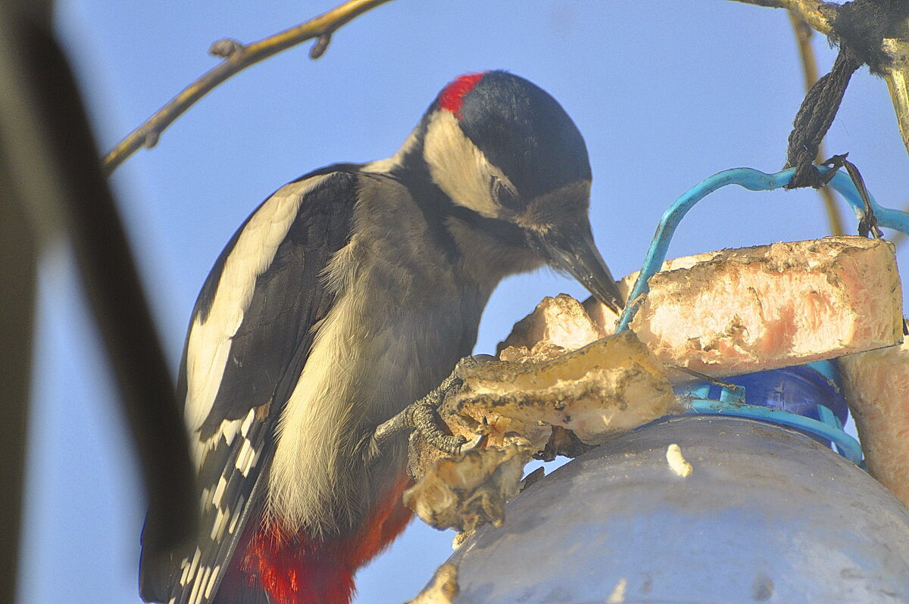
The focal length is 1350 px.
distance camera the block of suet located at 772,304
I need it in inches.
10.9 in, roughly.
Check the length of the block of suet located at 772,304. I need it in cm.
6.3 cm.
